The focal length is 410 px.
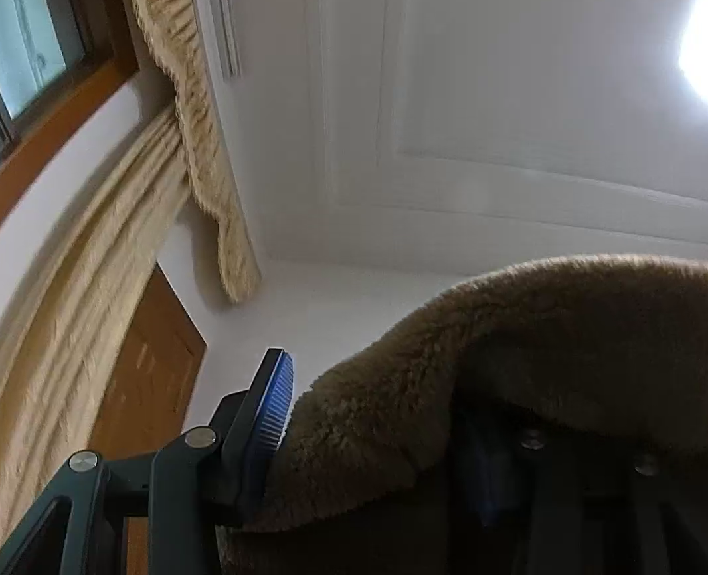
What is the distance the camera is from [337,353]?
2.288 metres

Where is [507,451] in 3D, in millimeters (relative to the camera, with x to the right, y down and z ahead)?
(30, 33, 72)

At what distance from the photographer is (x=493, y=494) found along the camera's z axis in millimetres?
63

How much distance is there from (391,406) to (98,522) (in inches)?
2.48

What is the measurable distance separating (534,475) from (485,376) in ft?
0.085

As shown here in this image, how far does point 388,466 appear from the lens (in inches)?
3.04

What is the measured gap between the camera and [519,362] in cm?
8.0

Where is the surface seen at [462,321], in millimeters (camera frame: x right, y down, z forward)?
(21, 7, 78)

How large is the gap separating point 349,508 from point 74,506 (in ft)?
0.183

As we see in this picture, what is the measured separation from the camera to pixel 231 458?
0.246 feet

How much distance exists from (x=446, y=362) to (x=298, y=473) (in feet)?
0.124

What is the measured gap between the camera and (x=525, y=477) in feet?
0.219

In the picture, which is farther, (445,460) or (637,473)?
(445,460)

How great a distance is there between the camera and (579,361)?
75mm

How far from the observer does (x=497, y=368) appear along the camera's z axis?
8.2 cm

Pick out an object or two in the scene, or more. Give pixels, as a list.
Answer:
- wooden door (146, 398)
- brown fleece garment (603, 352)
